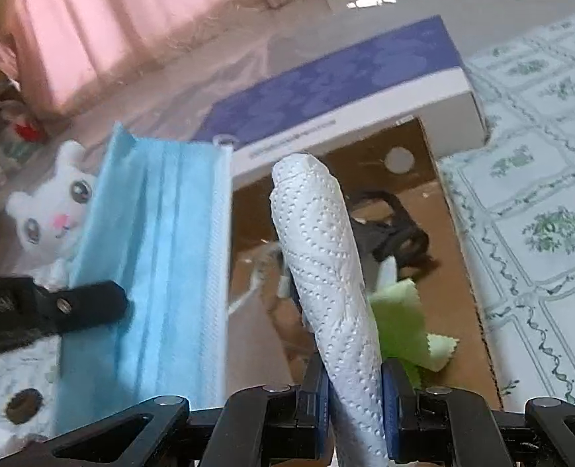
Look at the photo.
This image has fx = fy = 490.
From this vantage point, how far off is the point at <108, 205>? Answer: 0.237 metres
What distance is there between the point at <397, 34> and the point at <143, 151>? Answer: 0.446 metres
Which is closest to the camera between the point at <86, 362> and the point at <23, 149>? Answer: The point at <86, 362>
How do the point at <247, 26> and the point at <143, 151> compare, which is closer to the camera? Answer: The point at <143, 151>
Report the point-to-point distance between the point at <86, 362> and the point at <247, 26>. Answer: 1.738 metres
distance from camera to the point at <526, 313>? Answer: 0.269 metres
